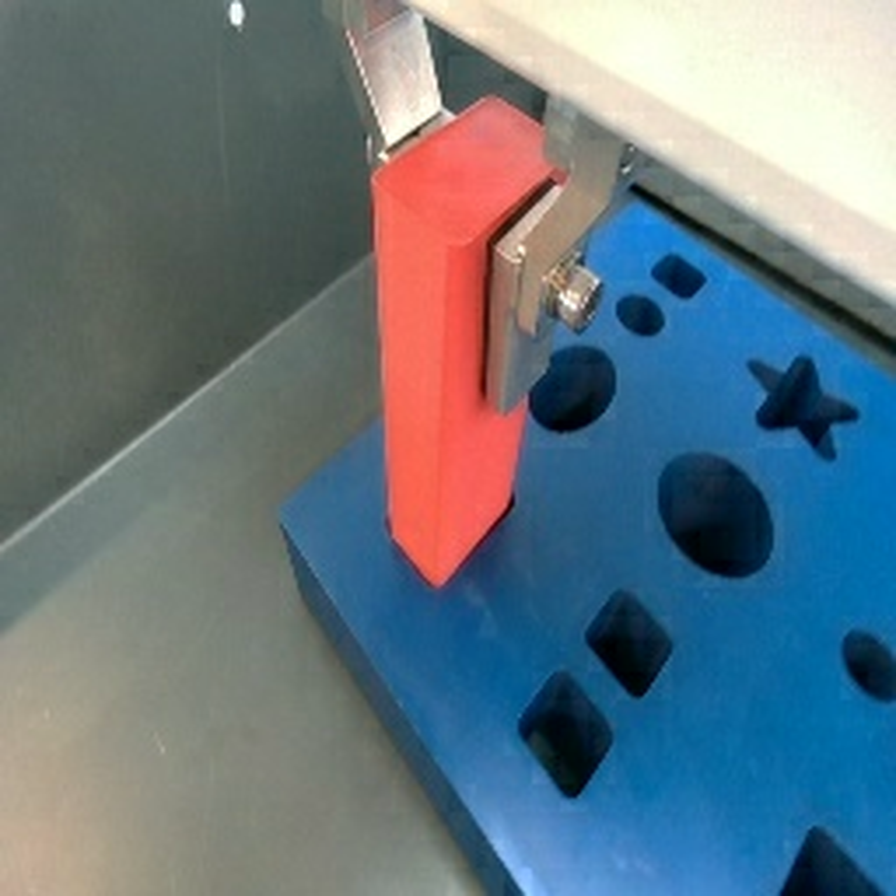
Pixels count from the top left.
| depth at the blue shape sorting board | 17.4 centimeters. |
